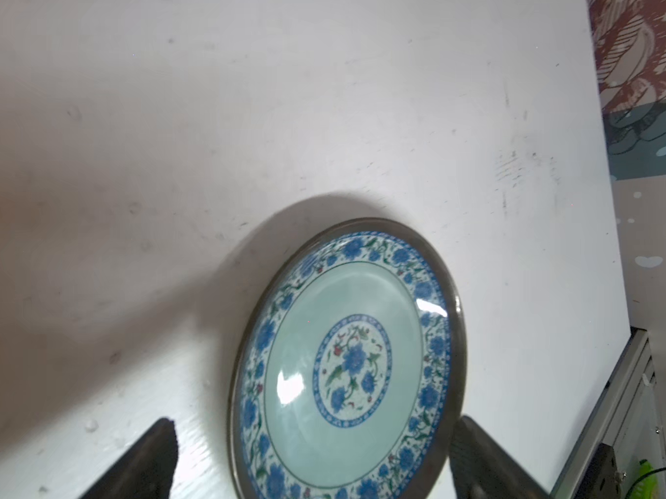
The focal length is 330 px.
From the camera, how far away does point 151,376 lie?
120 millimetres

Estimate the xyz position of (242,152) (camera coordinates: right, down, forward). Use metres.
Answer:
(-0.039, -0.039, 0.139)

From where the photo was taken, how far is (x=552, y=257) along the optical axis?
331 mm

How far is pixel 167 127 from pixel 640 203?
0.592 meters

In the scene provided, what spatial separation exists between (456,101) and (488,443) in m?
0.213

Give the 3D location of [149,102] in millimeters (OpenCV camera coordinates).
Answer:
(-68, -51, 117)

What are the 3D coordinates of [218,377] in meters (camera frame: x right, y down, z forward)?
(-0.048, 0.049, 0.135)

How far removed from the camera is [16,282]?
0.096 m

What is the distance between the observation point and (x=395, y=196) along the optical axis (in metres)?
0.198

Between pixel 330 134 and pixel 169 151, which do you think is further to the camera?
pixel 330 134

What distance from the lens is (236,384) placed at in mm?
125

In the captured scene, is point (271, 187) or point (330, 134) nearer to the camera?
point (271, 187)

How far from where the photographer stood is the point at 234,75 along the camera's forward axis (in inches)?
5.39

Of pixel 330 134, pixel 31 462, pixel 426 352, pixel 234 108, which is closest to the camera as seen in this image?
pixel 31 462

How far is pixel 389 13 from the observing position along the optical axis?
0.195 metres

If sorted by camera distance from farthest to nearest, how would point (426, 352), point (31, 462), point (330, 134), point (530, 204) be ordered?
point (530, 204)
point (426, 352)
point (330, 134)
point (31, 462)

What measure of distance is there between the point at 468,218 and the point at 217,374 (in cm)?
19.4

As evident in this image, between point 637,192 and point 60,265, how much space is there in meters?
0.624

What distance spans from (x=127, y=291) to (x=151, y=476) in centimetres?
6.0

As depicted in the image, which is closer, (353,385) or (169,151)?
(169,151)

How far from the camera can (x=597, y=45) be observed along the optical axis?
0.447 meters

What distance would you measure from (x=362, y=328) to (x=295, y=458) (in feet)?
0.218

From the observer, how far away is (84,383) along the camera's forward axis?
0.107 m
